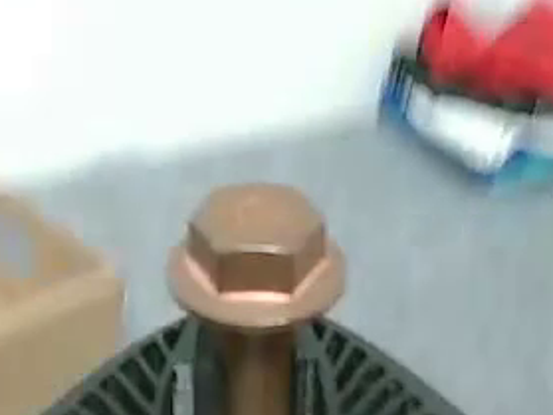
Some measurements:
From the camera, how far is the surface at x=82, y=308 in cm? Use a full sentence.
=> From the viewpoint of this photo, the surface at x=82, y=308 is 38.1 centimeters away.
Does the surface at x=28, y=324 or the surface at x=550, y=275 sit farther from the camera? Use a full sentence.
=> Of the surface at x=28, y=324 and the surface at x=550, y=275, the one farther from the camera is the surface at x=550, y=275.
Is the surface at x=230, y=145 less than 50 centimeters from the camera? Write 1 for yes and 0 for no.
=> 0
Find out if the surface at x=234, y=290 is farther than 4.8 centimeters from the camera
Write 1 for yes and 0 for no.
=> 1
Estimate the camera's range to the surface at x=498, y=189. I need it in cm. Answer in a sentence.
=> The distance from the camera to the surface at x=498, y=189 comes out to 71.1 centimeters.
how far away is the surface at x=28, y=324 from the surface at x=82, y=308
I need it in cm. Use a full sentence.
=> A straight line from the surface at x=82, y=308 to the surface at x=28, y=324 would be 2.7 centimeters long.
